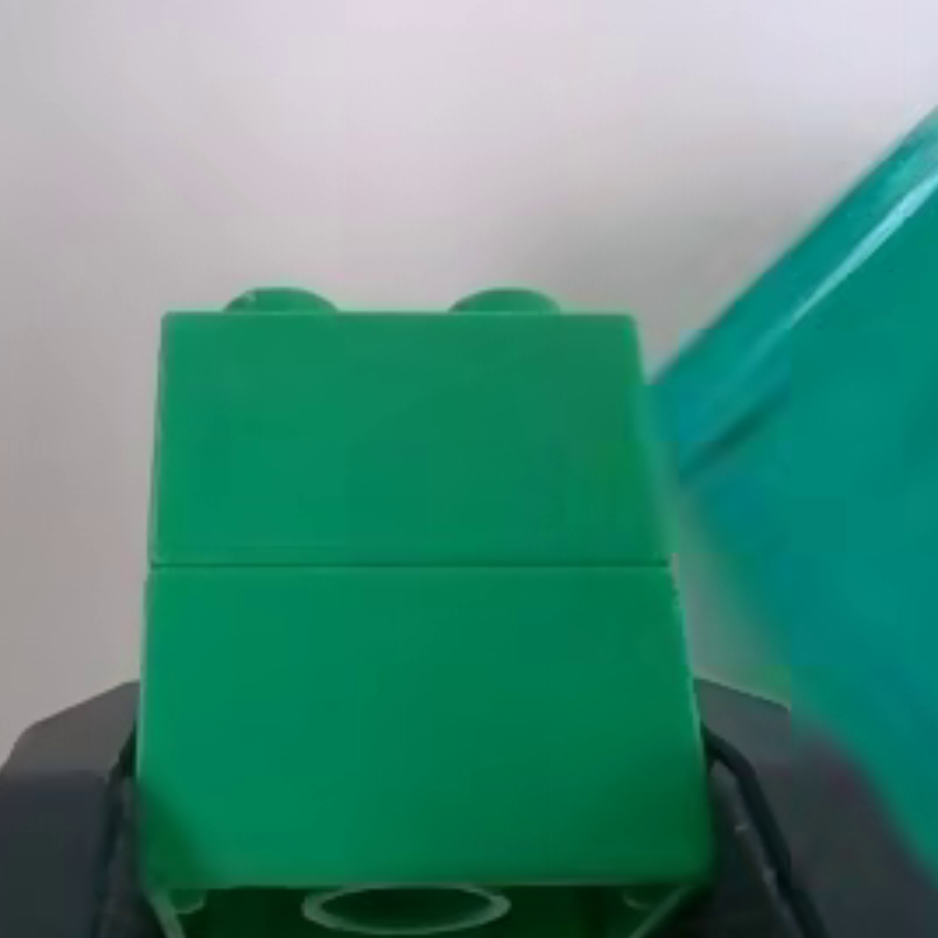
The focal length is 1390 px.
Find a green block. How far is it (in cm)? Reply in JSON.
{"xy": [414, 614], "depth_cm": 8.4}
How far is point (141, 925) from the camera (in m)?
0.079
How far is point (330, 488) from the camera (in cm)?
8.8
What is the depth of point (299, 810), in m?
0.078
